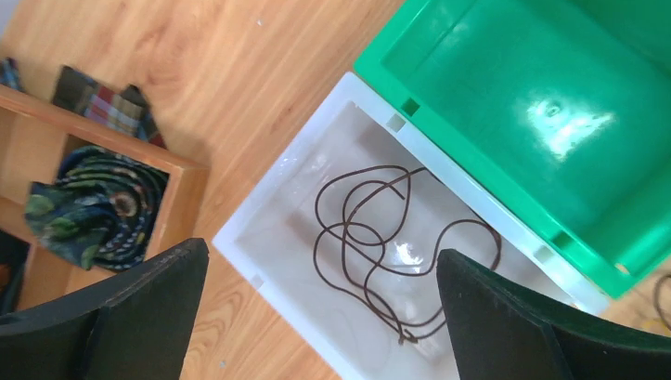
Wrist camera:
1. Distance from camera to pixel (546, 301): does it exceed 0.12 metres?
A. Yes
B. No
B
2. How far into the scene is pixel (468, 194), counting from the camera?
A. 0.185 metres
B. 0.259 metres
A
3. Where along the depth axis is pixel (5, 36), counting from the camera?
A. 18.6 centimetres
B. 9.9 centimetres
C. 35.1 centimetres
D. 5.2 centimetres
C
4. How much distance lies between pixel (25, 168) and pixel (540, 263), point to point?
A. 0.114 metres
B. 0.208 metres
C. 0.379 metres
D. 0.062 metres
C
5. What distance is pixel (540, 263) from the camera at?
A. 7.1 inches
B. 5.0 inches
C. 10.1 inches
A
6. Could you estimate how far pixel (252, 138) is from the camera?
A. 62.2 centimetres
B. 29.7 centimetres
B
